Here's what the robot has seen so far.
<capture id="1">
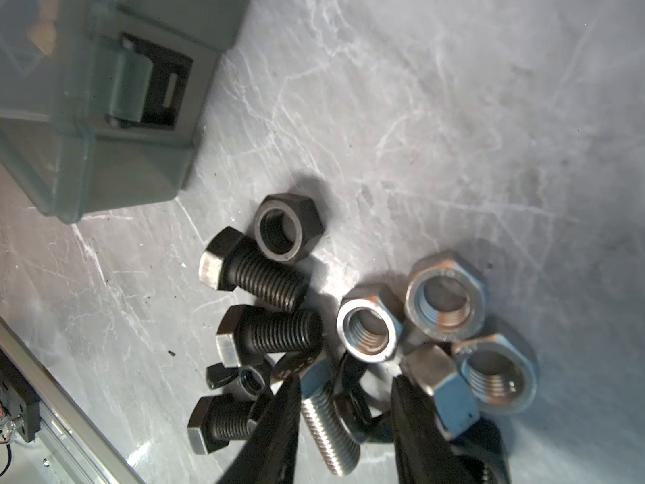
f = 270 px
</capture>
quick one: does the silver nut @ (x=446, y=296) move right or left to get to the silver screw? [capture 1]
Left
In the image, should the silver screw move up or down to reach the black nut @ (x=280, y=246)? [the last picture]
Up
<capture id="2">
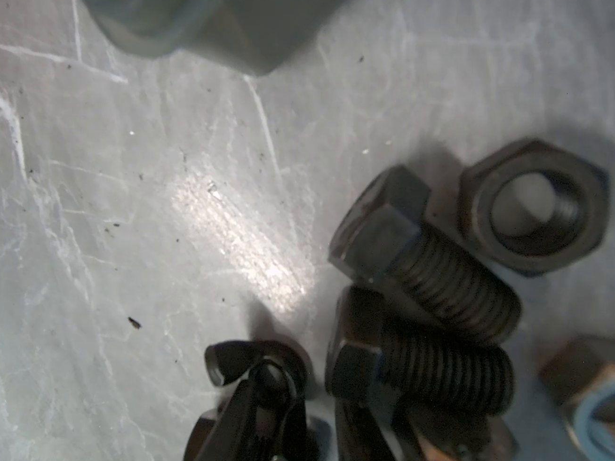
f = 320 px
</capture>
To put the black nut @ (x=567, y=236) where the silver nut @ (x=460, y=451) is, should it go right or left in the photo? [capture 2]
Left
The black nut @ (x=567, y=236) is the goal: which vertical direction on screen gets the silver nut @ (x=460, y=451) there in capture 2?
Up
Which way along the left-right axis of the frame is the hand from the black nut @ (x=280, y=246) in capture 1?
Right
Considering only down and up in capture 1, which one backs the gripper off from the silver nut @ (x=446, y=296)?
Down
